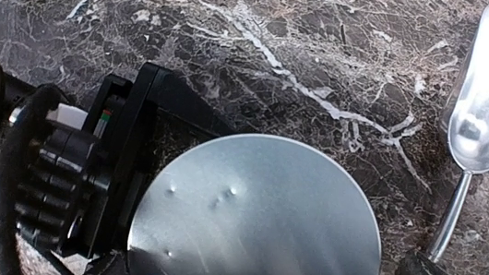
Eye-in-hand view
- On which side of the metal scoop near (484, 112), left or right as the camera sees it, should a brace go so it doesn't tip when the gripper pushes it sideways?
= right
- Once the photo is flipped top to bottom, which side of the frame holds the metal scoop near (484, 112), left or right?
= right
